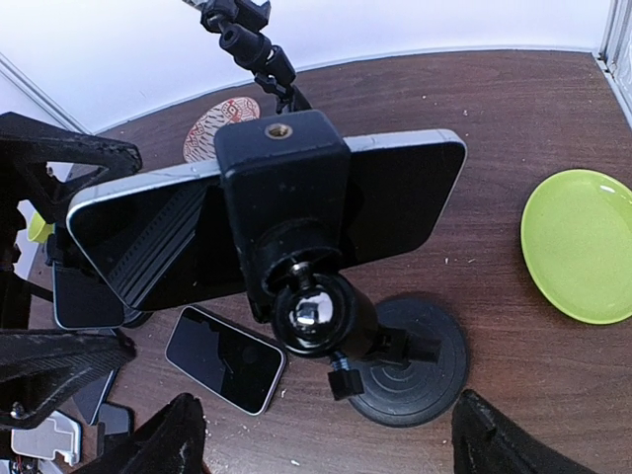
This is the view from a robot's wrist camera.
**To open up the sideways distance to the phone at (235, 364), should the arm shift right or left as seen by the wrist camera?**
right

**Answer false or true: in the wrist camera view, the gripper is to the left of the phone.**
false

